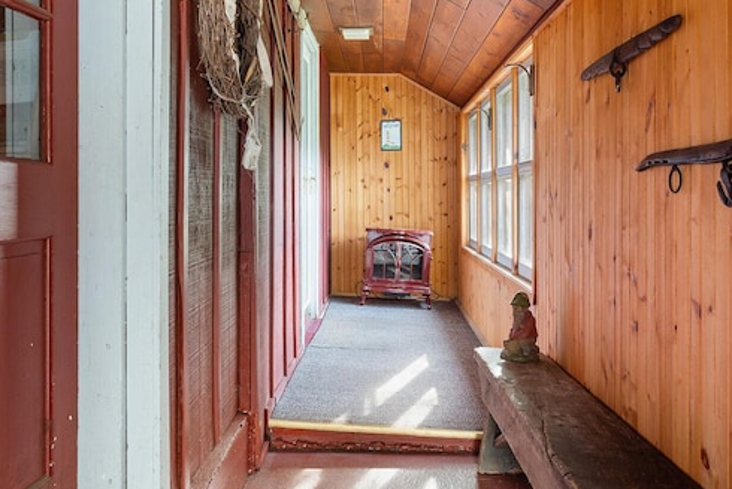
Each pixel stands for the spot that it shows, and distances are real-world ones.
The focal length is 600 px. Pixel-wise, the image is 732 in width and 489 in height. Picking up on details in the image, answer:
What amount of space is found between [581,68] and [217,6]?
1.37m

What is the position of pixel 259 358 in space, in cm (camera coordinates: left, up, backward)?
(44, -47, -248)

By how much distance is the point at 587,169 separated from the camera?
220 cm

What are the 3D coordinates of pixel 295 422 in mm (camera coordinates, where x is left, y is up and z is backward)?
(323, -809, -2694)

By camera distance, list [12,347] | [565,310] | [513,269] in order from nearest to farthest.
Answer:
1. [12,347]
2. [565,310]
3. [513,269]

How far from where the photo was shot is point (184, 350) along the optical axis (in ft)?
5.22

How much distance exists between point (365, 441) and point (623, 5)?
1963mm

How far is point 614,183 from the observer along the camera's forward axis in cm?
195

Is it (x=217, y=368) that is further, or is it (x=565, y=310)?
(x=565, y=310)

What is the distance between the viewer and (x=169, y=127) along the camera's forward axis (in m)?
1.49

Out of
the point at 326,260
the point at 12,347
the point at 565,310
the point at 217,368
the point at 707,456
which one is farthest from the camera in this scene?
the point at 326,260

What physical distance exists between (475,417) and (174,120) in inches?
77.2

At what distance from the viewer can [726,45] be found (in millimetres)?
1344

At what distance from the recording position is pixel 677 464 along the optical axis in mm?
1522

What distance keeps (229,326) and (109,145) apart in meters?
1.04

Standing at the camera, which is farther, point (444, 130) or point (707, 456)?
point (444, 130)

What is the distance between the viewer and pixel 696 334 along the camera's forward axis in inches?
57.3

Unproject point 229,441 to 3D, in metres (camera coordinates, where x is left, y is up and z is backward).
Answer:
(0.49, -0.71, -2.12)

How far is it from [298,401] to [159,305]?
1.68 metres

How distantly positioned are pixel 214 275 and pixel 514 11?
2.02 meters

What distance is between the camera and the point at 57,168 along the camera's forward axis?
1285 millimetres

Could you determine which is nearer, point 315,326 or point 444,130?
point 315,326

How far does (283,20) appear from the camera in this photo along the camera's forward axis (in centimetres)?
332
